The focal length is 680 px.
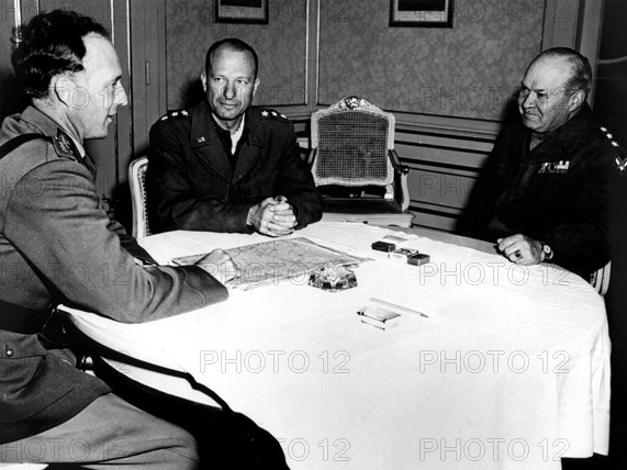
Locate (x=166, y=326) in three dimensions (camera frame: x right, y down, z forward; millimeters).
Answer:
(-358, 223, 1661)

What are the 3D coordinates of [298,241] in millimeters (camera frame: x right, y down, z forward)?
(-55, 22, 2455)

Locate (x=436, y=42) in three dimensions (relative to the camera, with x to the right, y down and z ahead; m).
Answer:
(0.98, -1.53, 5.44)

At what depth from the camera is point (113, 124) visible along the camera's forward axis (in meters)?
4.86

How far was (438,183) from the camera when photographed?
222 inches

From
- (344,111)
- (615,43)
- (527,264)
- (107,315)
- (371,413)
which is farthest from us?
(344,111)

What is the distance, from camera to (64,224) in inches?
61.5

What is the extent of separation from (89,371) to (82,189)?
1172mm

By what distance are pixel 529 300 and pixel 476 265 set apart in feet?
1.14

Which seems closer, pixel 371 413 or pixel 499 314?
pixel 371 413

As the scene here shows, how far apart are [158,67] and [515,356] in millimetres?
4119

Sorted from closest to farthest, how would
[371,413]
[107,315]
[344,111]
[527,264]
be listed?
[371,413] < [107,315] < [527,264] < [344,111]

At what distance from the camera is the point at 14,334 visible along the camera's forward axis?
164 centimetres

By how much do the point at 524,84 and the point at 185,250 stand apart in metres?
1.69

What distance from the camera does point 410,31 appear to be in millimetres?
5579

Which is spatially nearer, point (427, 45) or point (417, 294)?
point (417, 294)

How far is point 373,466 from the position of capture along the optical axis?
1394mm

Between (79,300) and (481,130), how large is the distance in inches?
165

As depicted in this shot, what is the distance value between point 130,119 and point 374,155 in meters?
1.82

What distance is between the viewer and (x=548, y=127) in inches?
119

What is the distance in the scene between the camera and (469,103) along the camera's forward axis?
5.34 metres

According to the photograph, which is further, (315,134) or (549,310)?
(315,134)

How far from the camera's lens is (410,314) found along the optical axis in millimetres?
1736
